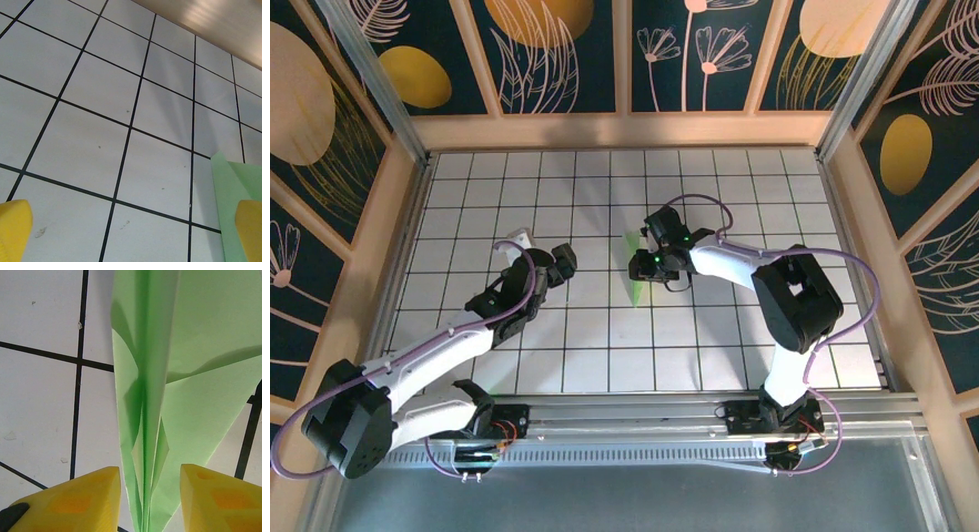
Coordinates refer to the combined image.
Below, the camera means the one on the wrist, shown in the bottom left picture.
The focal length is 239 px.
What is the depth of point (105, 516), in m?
0.07
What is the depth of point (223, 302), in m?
0.10
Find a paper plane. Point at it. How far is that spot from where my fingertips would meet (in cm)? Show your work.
Where the fingertips would meet: at (149, 477), depth ≈ 9.3 cm
Paper plane: at (203, 333), depth ≈ 10.5 cm
Forward = object depth - fingertip depth = 10.5 - 9.3 = 1.2 cm
Right of the fingertips ≈ 2.5 cm
Down from the fingertips ≈ -5.9 cm
Total distance = √(forward² + right² + down²) = √(1.2² + 2.5² + (-5.9)²) = 6.5 cm
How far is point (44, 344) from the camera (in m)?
0.15
